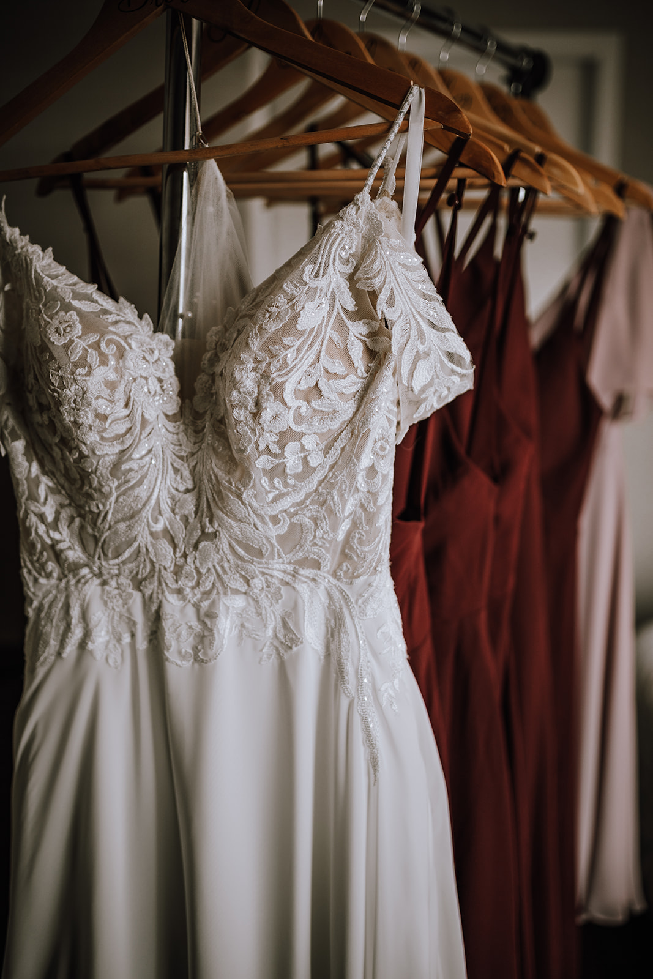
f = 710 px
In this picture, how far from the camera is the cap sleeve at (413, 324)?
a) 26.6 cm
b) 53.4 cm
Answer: b
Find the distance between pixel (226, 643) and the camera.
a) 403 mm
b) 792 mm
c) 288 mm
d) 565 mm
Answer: d
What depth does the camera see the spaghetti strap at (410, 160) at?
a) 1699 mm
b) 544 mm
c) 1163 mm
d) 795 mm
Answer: b
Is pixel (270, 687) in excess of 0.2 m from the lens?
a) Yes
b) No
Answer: a
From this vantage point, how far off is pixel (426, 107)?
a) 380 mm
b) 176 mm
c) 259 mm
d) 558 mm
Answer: d
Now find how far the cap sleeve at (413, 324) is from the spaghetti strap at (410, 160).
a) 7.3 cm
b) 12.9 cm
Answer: b
